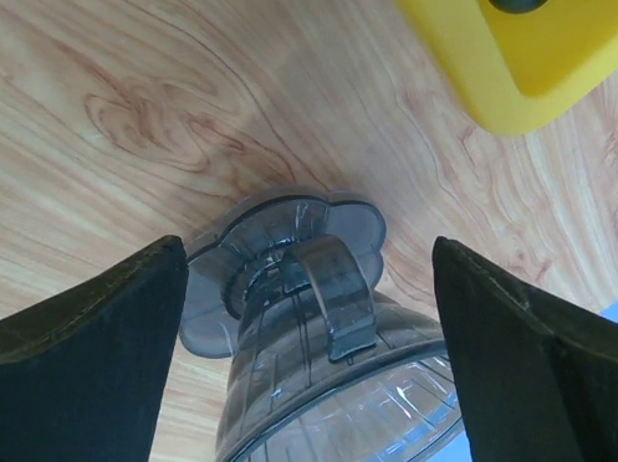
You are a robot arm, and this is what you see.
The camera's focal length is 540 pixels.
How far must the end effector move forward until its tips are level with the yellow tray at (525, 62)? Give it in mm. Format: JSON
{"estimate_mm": 24}
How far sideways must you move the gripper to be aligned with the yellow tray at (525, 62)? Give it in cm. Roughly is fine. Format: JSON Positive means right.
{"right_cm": 6}
